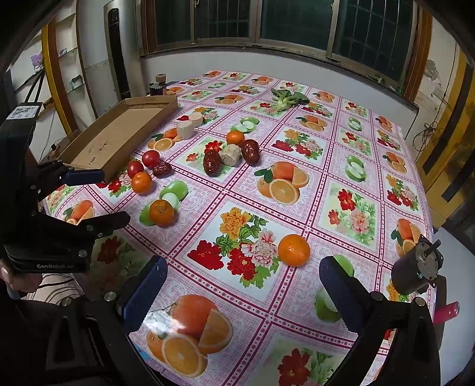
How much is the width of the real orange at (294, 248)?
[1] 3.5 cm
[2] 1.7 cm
[1]
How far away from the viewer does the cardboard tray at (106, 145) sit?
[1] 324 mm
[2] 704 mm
[1]
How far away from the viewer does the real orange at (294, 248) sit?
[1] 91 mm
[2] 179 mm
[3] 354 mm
[2]
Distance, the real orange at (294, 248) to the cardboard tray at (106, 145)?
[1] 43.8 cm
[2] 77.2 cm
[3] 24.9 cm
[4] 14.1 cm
[1]
